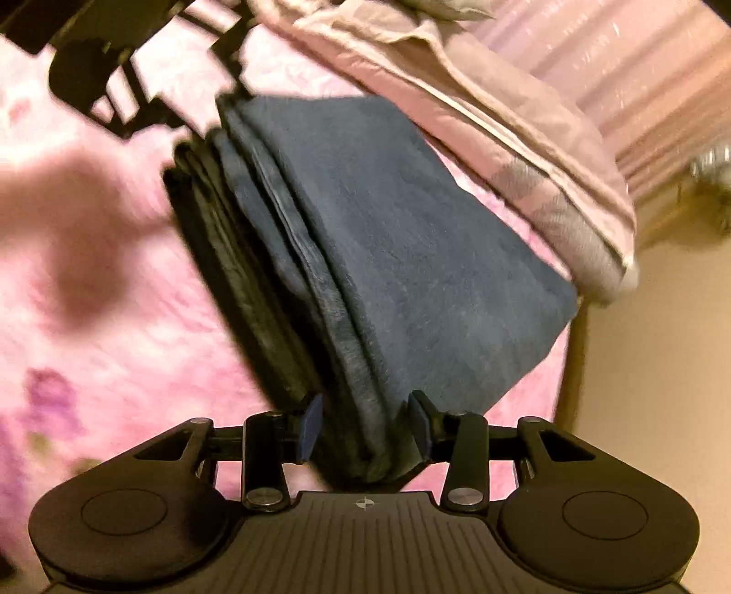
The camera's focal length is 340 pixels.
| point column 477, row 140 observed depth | 50.0 cm |
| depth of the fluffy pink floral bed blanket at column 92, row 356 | 19.4 cm |
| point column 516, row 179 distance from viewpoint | 52.6 cm |
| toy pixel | no toy in view |
